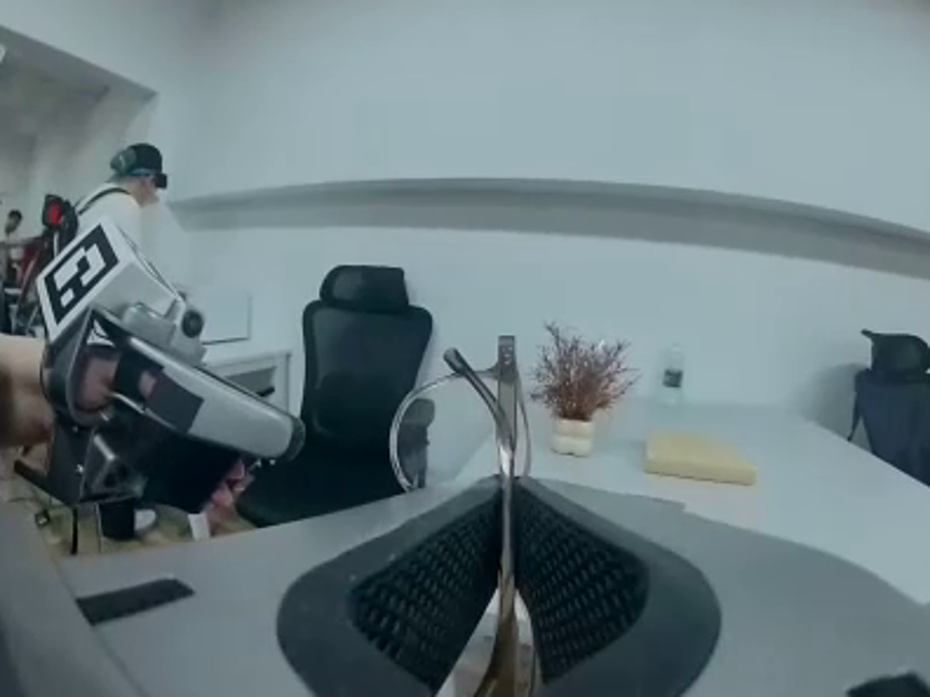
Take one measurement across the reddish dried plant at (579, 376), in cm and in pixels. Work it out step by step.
Actual size ≈ 21.0 cm
Edges: (535, 365), (629, 389)
Size in pixels = √((629 − 535)² + (389 − 365)²) = 97 px
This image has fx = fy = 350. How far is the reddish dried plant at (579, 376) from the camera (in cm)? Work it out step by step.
Depth = focal length × actual size ÷ size in pixels = 350 × 21.0 ÷ 97 = 75.8 cm
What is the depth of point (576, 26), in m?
1.15
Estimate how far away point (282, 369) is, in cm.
151.0
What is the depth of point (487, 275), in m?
1.37
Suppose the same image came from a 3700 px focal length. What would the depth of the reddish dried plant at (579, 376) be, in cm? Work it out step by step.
Depth = focal length × actual size ÷ size in pixels = 3700 × 21.0 ÷ 97 = 801.0 cm
